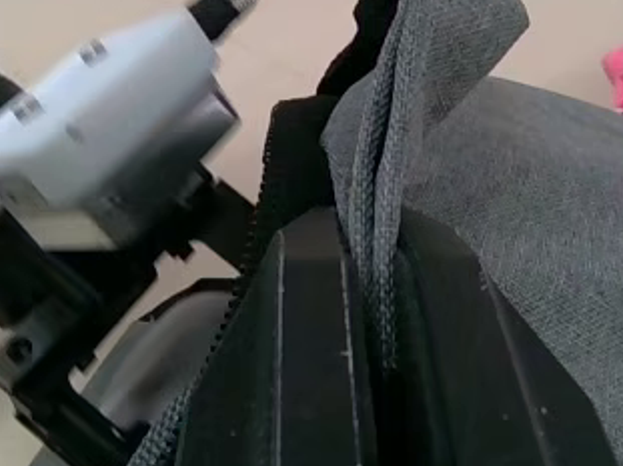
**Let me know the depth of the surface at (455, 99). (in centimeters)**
About 10.7 cm

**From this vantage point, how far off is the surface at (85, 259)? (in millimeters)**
About 196 mm

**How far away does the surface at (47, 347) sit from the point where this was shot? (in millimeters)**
About 187 mm

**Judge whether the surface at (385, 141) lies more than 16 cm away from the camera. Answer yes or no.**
No

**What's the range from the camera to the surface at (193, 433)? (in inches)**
About 2.5 in

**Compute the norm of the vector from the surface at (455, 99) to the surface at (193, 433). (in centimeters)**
About 6.3 cm

